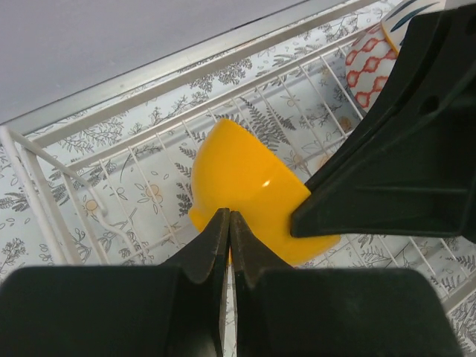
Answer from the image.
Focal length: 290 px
How deep is the orange-yellow bowl at pixel (239, 175) relative to the fingertips, in the gripper's pointing direction in millimetres? A rough figure will do. Spell it out.
Sixteen millimetres.
What advance is still needed to bring the fingertips level with the dish rack at pixel (111, 204) in millimetres? A rough figure will do. Spell it out.
Seventy-eight millimetres.
In order to align with the dish rack at pixel (111, 204), should the arm translate left or right?
Left.
Q: lateral offset of the orange-yellow bowl at pixel (239, 175) from the end effector's fingertips. Answer in millimetres. A rough figure will do. Spell it out.
Right by five millimetres.
